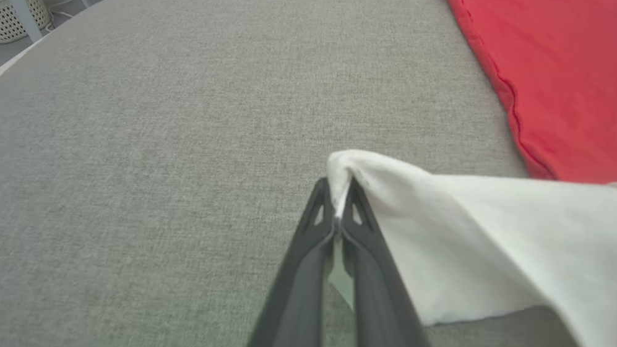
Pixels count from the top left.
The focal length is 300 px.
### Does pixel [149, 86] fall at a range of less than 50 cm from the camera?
Yes.

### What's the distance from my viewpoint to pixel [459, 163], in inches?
5.9 in.

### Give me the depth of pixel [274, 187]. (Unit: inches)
6.0 in.

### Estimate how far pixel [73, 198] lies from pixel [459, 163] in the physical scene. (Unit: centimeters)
19.9 cm.

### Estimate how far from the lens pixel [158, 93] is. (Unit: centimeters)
20.3 cm.

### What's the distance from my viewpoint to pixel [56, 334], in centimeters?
12.4 cm.

